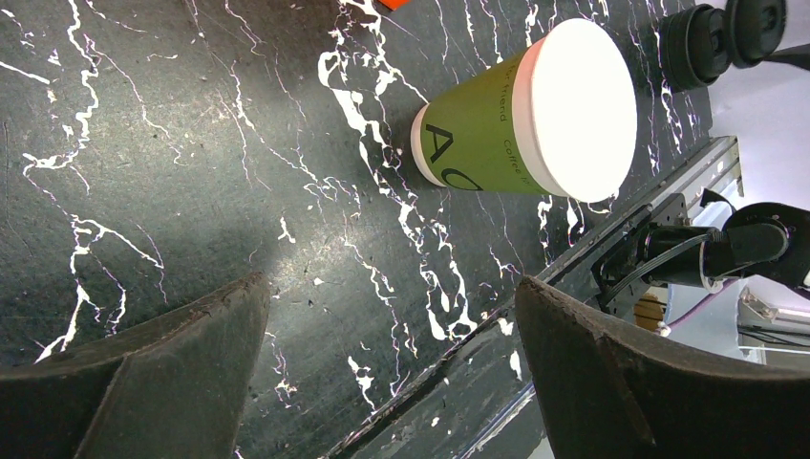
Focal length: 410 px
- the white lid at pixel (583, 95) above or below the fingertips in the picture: above
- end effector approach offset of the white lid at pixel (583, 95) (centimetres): 9.4
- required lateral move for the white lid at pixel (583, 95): right
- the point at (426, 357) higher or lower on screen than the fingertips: lower
